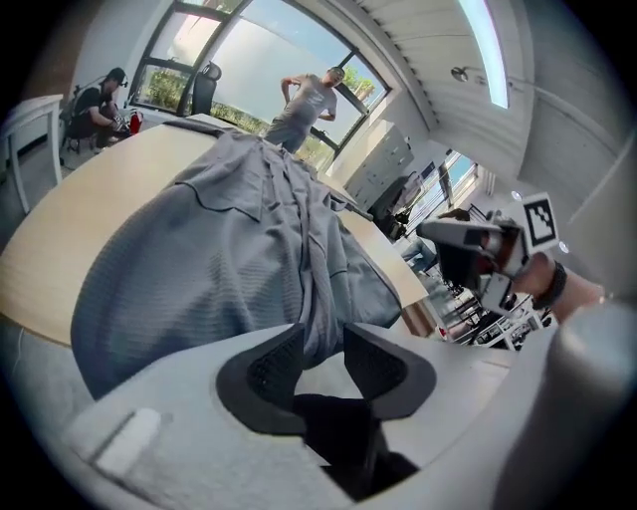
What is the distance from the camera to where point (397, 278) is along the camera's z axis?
440 millimetres

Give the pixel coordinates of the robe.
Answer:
(220,240)

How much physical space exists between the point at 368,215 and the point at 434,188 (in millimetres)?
5160

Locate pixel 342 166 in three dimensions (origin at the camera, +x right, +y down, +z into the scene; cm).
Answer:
(36.3, -139.3, 227.7)

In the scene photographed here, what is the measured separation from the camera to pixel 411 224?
16.440 feet

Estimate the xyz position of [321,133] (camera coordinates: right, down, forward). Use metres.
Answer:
(0.019, -1.954, 2.132)

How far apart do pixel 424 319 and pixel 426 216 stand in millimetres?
4706

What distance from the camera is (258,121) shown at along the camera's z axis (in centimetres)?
171.3

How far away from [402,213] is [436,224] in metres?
4.320

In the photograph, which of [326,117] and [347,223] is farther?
[326,117]

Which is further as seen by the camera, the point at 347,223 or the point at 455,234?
the point at 347,223

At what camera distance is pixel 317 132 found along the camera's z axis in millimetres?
2098

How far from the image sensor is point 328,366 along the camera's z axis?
2.770 feet

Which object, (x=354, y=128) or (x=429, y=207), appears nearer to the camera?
(x=354, y=128)

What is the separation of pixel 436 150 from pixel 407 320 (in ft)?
12.295

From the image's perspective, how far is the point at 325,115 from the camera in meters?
1.443

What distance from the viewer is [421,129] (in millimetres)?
2150

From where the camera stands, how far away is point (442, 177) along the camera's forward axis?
12.373ft
